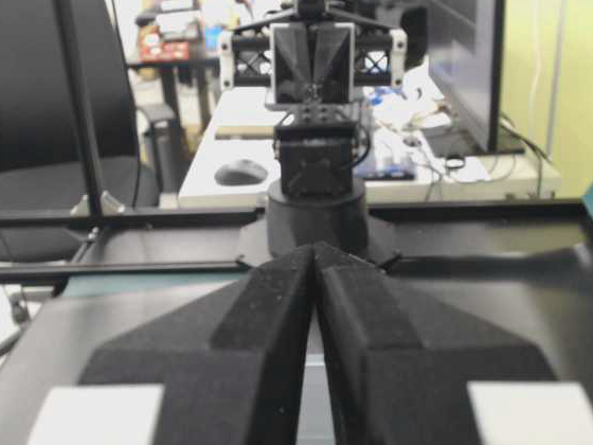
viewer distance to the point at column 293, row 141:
70cm
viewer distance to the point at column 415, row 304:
11cm
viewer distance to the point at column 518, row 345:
9cm
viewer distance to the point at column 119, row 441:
8cm
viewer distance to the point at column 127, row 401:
8cm
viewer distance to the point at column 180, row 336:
9cm
